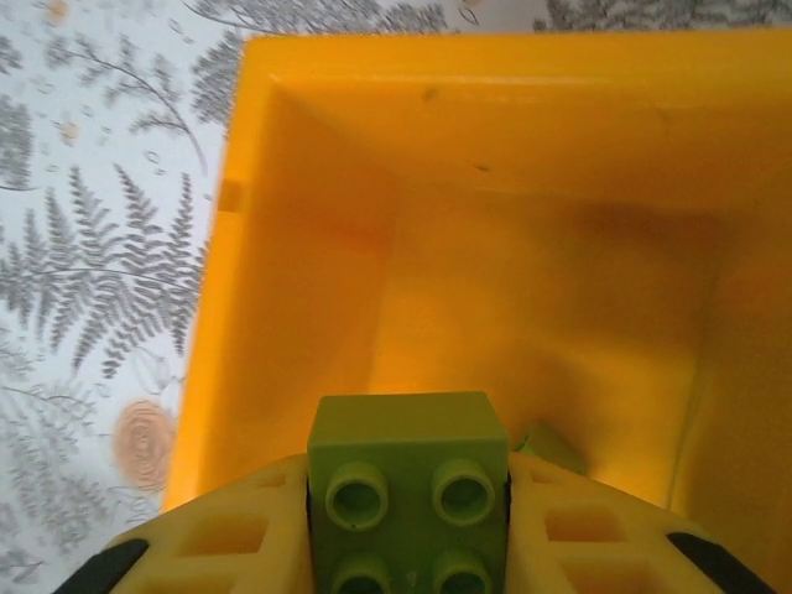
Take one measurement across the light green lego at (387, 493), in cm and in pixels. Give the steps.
True size ≈ 3.1 cm
Endpoints: (307, 493), (510, 493)
Size in the image = 510 - 307 = 203 px
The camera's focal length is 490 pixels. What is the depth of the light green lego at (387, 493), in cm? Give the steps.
Depth = focal length * true size / size in the image = 490 * 3.1 / 203 = 7.5 cm
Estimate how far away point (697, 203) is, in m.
0.128
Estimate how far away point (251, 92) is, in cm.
10.1
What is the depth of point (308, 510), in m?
0.072
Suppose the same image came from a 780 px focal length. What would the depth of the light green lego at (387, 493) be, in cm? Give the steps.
Depth = focal length * true size / size in the image = 780 * 3.1 / 203 = 11.9 cm
